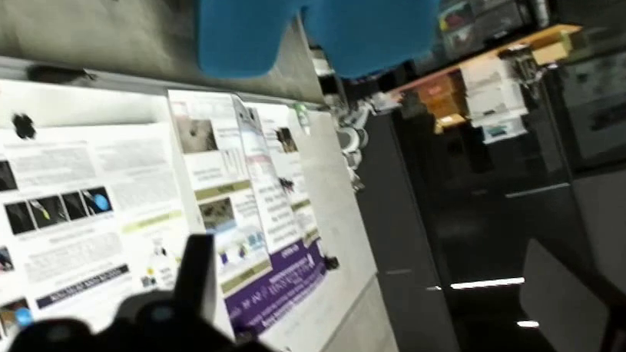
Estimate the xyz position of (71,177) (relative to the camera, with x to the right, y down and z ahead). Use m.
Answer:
(-0.595, 0.003, 1.343)

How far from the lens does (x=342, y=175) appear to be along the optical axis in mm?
3753

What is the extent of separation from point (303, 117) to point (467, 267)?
8.251 ft

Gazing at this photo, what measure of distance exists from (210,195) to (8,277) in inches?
36.51

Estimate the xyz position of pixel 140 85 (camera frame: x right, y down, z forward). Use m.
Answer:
(-0.545, -0.285, 1.752)

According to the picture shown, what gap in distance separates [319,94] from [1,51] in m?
2.55

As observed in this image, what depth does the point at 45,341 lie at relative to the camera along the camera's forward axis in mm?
98

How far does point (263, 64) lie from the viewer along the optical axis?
2142 mm

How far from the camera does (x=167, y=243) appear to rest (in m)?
1.64

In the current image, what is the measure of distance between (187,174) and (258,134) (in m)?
0.73

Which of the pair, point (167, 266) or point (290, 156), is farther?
point (290, 156)

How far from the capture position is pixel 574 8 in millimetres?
4681

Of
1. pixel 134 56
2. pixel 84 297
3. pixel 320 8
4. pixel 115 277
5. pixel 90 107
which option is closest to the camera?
pixel 84 297

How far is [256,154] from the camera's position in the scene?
97.05 inches

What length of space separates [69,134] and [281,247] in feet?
4.16

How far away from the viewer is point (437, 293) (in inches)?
191.90

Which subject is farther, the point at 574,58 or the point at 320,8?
the point at 574,58

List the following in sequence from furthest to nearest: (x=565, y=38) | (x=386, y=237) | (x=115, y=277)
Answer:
1. (x=386, y=237)
2. (x=565, y=38)
3. (x=115, y=277)

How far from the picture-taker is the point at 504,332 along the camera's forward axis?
4893 millimetres

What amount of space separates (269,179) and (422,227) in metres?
2.67

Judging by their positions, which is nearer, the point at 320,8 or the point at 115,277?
the point at 115,277

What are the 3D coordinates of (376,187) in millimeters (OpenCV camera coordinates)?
(549, 107, 4988)

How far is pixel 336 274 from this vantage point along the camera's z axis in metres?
3.16
